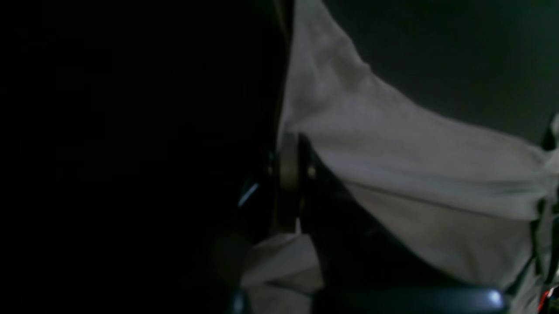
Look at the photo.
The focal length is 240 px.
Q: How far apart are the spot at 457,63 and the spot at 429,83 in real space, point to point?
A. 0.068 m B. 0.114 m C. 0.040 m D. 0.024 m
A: C.
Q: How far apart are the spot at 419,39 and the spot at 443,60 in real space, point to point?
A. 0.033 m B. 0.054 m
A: A.
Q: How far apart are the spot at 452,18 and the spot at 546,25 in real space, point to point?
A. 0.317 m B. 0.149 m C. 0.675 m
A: B.
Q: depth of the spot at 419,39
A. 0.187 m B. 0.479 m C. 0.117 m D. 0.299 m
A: A.
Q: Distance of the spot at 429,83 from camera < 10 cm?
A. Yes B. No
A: B.
